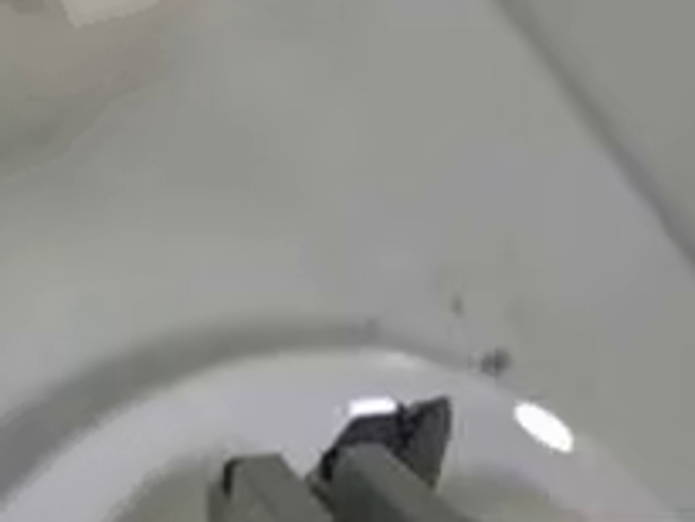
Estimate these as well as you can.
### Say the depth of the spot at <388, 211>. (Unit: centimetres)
45.6

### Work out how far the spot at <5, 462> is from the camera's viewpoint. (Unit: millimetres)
357

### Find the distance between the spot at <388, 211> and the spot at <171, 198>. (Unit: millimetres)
87

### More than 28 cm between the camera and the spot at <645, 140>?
Yes.

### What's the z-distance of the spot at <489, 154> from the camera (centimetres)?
49.0

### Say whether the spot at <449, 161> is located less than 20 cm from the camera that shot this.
No.

